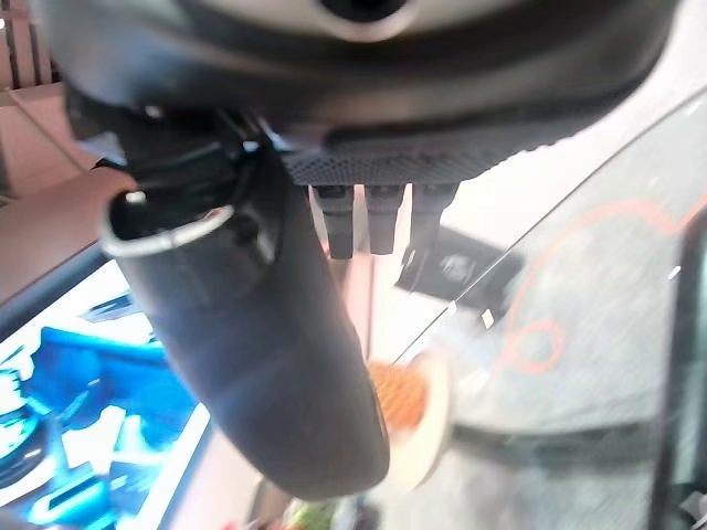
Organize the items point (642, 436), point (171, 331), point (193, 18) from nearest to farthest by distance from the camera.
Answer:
point (193, 18) < point (171, 331) < point (642, 436)

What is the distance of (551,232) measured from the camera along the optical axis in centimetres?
35.3

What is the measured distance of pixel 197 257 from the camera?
2.25 inches

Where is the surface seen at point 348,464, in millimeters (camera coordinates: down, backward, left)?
(52, -92, 1)

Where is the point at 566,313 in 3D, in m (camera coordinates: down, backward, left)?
(0.035, -0.305, -0.194)

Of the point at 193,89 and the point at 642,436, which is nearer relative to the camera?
the point at 193,89

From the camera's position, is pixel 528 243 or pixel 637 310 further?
pixel 528 243

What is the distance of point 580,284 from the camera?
0.297 m

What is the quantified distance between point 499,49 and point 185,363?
77 mm

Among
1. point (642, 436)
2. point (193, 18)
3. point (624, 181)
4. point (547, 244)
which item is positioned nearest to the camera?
point (193, 18)

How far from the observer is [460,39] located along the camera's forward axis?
0.145 ft

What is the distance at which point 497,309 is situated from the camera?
1.357ft

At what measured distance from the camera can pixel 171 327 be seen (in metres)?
0.064

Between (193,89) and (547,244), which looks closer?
(193,89)

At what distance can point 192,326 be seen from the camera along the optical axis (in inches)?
2.52

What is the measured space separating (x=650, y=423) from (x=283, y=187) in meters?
0.260

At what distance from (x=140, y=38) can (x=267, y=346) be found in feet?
0.175

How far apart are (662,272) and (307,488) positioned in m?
0.266

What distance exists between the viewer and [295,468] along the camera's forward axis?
0.088 m

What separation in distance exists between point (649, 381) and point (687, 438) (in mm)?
40

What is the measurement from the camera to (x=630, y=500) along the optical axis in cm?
19.5

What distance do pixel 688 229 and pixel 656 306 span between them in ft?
0.176

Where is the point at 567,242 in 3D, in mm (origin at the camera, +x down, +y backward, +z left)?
(-32, -327, -209)
